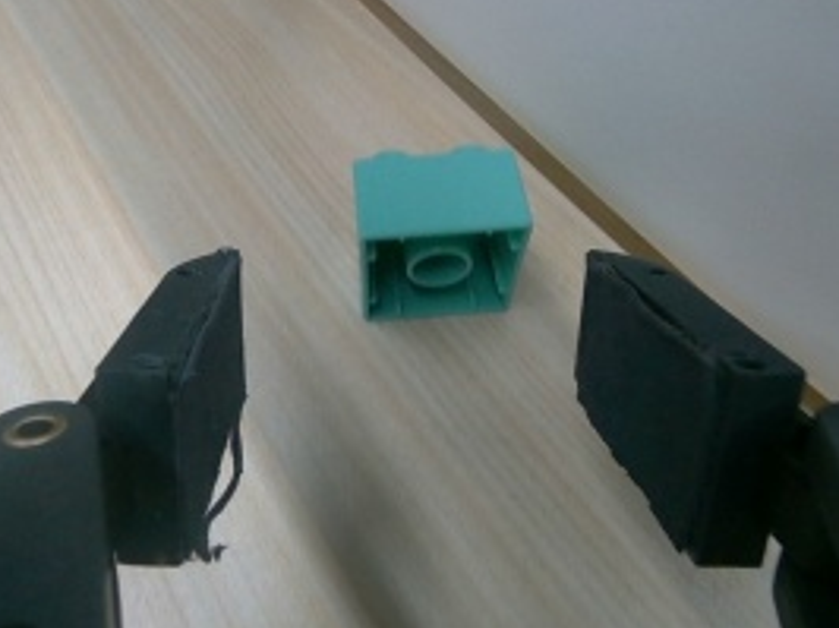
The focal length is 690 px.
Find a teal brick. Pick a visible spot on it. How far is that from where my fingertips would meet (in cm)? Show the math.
Where the fingertips would meet: at (406, 295), depth ≈ 11.2 cm
Teal brick: at (440, 235), depth ≈ 12.4 cm
Ahead = object depth - fingertip depth = 12.4 - 11.2 = 1.2 cm
Right of the fingertips ≈ 0.7 cm
Down from the fingertips ≈ -1.0 cm
Total distance = √(ahead² + right² + down²) = √(1.2² + 0.7² + (-1.0)²) = 1.7 cm
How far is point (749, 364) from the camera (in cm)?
6.8
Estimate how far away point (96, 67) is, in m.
0.20
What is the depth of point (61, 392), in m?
0.14
